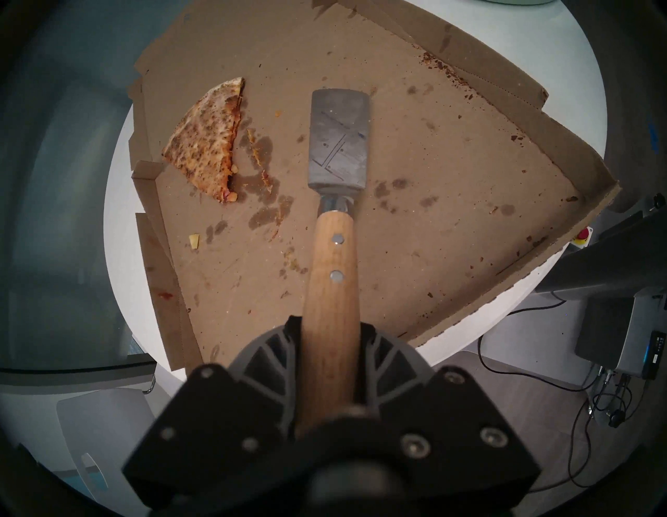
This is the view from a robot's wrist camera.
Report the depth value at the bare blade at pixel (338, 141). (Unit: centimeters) 21.7
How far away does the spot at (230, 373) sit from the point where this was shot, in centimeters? 8.0
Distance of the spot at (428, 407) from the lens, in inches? 2.5
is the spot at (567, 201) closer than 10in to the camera yes
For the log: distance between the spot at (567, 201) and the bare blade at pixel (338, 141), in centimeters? 19.3
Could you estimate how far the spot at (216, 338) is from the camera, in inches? 11.4
